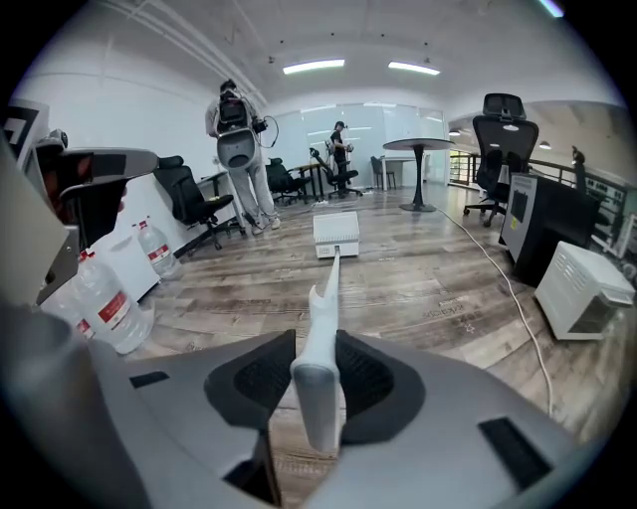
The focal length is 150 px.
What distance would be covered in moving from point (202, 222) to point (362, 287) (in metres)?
1.657

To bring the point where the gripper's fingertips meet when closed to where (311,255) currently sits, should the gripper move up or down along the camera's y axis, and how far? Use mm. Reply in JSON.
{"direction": "up", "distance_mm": 60}

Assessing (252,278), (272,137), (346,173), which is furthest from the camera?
(272,137)

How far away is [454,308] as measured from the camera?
38.7 cm

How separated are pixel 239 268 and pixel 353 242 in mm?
689

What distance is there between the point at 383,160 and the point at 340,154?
3.050ft

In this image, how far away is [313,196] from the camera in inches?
129.44

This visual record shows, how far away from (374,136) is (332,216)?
407.2cm

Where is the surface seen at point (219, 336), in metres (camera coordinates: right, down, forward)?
(-0.349, 0.279, 0.436)

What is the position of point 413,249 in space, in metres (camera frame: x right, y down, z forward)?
(0.528, -0.046, 0.759)

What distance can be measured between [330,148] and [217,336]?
3.466 meters

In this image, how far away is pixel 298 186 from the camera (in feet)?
8.615

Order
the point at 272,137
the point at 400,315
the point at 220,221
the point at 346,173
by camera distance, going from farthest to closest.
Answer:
the point at 272,137, the point at 346,173, the point at 220,221, the point at 400,315

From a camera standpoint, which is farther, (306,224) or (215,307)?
(306,224)

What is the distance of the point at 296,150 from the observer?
342.8cm

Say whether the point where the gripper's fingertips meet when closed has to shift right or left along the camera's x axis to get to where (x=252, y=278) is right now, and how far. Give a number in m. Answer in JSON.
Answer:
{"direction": "left", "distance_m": 0.338}

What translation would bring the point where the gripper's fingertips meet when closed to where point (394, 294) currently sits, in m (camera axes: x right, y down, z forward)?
(0.281, 0.083, 0.396)

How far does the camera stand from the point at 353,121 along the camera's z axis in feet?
9.977

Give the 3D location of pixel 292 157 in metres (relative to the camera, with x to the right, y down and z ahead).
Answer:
(-0.707, -2.636, 3.512)

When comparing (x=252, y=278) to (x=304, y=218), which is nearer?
(x=252, y=278)

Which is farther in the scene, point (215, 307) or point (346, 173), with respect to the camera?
point (346, 173)

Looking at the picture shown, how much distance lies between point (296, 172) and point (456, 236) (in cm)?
355.8

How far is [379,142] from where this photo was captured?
3.259 metres

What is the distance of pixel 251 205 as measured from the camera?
1.389 m

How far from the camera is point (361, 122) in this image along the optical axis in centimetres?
303.8

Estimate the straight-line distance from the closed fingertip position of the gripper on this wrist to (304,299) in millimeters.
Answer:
463

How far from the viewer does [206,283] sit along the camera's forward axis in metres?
0.757
